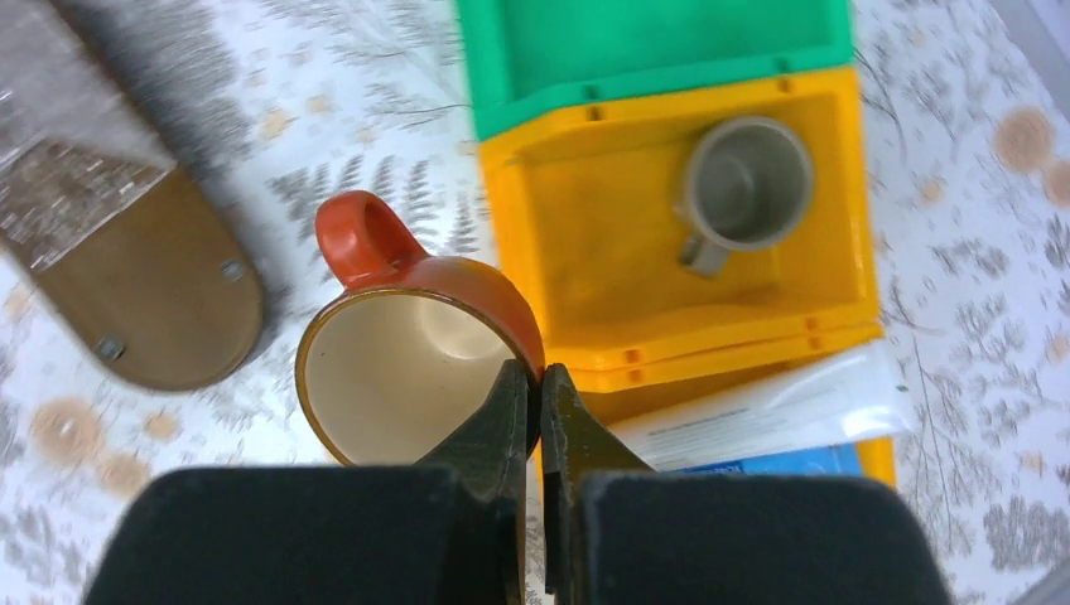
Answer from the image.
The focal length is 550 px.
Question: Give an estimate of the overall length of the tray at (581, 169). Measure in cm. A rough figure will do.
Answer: 18 cm

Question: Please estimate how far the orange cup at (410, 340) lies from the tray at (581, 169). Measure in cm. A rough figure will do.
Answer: 19 cm

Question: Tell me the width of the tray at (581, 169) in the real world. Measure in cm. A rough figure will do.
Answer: 12 cm

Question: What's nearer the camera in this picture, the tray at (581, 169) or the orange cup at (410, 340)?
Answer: The orange cup

